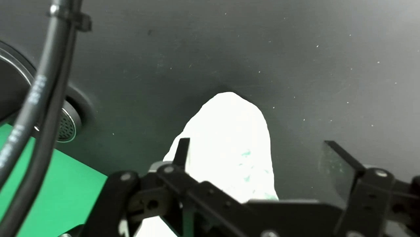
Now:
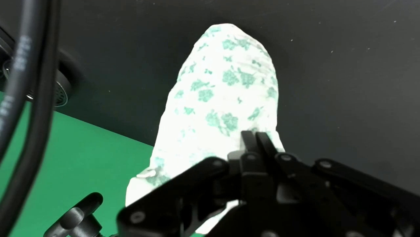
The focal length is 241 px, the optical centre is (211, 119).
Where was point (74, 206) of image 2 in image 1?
[66, 233]
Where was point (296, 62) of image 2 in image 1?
[278, 125]
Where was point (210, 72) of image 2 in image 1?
[213, 120]
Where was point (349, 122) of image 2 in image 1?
[322, 183]
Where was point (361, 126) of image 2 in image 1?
[332, 188]
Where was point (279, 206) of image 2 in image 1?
on the gripper
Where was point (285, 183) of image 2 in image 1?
on the gripper
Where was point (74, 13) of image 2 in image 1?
[105, 67]
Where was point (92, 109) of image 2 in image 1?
[92, 149]
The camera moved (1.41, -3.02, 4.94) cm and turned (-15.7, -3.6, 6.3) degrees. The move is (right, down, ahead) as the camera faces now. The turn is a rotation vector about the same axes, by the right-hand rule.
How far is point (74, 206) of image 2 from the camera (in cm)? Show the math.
Same point in image 1: (66, 233)
Lens distortion: small
Without the rotation = (66, 233) rotated by (15.7, 3.6, -6.3) degrees = (106, 170)
Parallax in y = 170 - 206 = -36 px
Pixels from centre = 170 - 119 = 51 px
Depth = (focal length * move down - pixels from centre * move ahead) / parallax = (241 * (-3.02) - 51 * 4.94) / (-36) = (-727.82 - 251.94) / (-36) = -979.76 / (-36) = 27.2 cm
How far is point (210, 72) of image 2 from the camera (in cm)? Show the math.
Same point in image 1: (213, 120)
Lens distortion: small
Without the rotation = (213, 120) rotated by (15.7, 3.6, -6.3) degrees = (225, 51)
Parallax in y = 51 - 72 = -21 px
Pixels from centre = 51 - 119 = -68 px
Depth = (focal length * move down - pixels from centre * move ahead) / parallax = (241 * (-3.02) - (-68) * 4.94) / (-21) = (-727.82 - (-335.92)) / (-21) = -391.9 / (-21) = 18.7 cm
